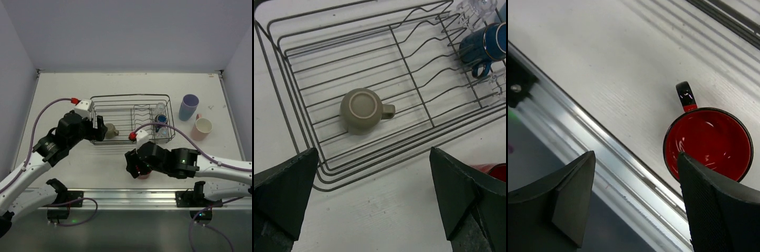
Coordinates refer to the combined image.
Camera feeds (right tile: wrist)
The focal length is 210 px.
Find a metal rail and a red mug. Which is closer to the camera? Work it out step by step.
Metal rail: at (595, 129), depth ≈ 32.7 cm
Red mug: at (708, 142), depth ≈ 28.3 cm
Comparison: 28.3 < 32.7
Answer: red mug
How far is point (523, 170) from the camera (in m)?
0.369
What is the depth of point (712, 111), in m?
0.210
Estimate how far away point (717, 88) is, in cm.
28.2
